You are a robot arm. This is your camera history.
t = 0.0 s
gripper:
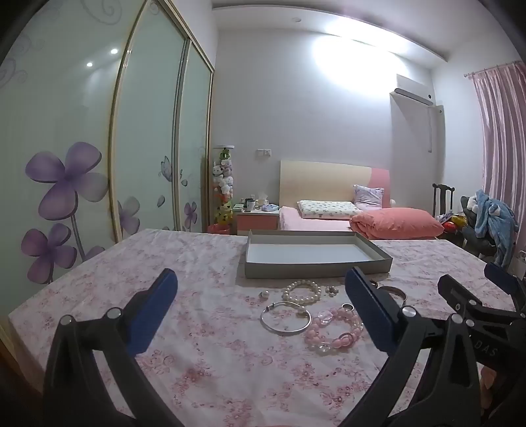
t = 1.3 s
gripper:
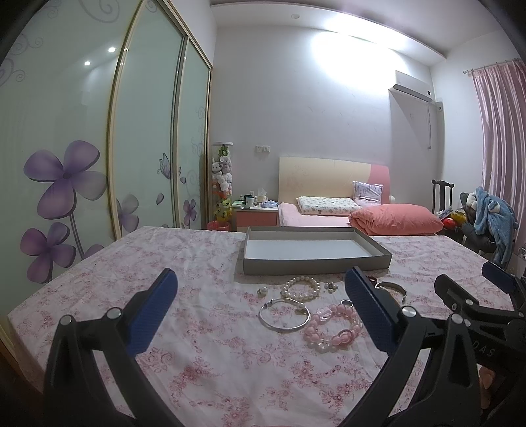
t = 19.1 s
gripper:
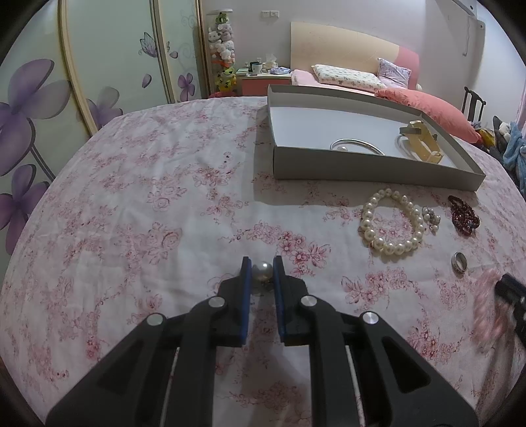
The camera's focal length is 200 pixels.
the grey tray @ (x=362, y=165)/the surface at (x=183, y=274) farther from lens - The grey tray @ (x=362, y=165).
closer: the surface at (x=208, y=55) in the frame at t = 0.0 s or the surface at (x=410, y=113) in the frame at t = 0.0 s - The surface at (x=208, y=55) in the frame at t = 0.0 s.
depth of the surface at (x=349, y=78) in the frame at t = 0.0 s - 7 feet.
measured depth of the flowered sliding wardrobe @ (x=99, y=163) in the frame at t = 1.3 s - 2 feet.
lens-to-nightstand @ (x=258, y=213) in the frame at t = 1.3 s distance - 7 feet.
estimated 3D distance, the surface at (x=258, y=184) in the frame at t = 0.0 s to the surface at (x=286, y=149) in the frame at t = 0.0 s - 2 feet.
